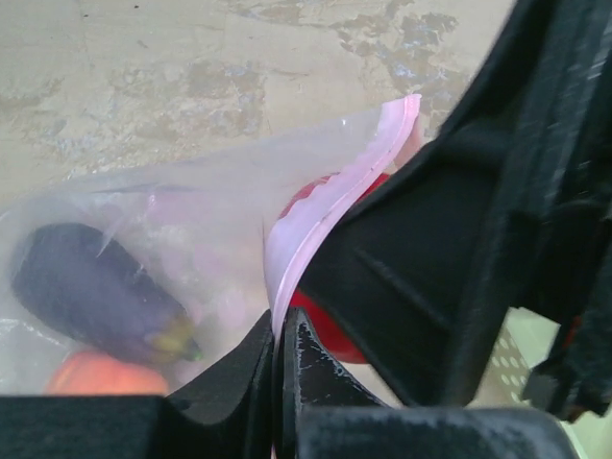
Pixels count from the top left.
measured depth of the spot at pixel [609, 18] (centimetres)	6.9
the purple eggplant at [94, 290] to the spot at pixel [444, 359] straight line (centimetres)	26.2
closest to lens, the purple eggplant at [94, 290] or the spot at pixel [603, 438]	purple eggplant at [94, 290]
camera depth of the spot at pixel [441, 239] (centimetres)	10.8
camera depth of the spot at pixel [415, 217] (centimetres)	11.5
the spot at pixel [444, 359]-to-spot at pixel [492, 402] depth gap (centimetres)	25.4
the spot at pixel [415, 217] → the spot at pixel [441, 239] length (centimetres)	1.0
